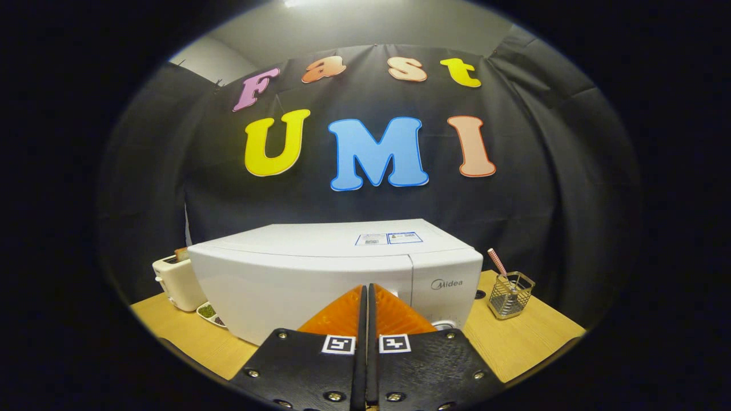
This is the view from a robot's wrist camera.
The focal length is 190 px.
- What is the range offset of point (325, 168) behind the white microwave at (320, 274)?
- about 45.3 centimeters
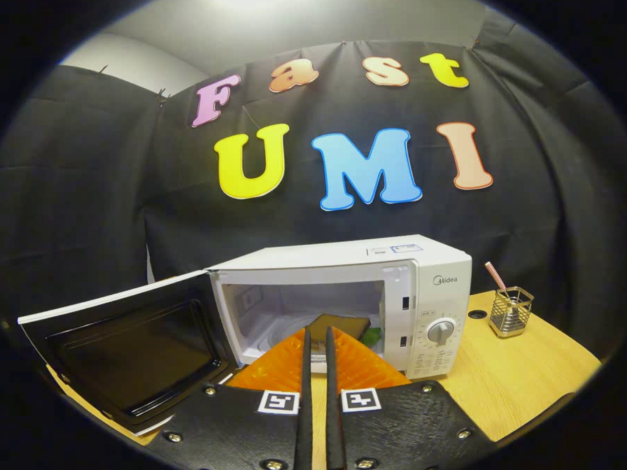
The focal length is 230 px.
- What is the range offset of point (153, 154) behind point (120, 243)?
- about 12.7 centimeters
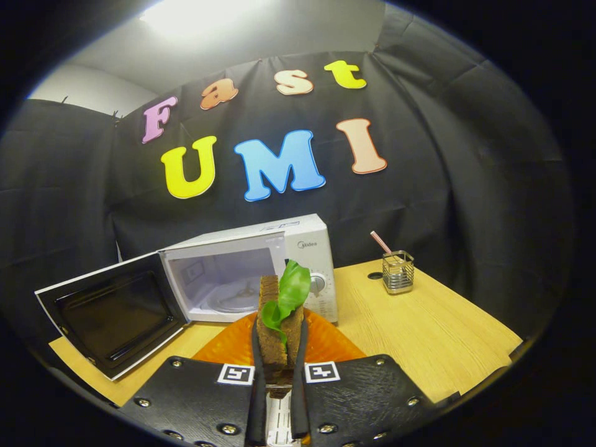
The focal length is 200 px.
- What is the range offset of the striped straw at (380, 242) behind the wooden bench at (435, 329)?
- about 26.9 centimeters
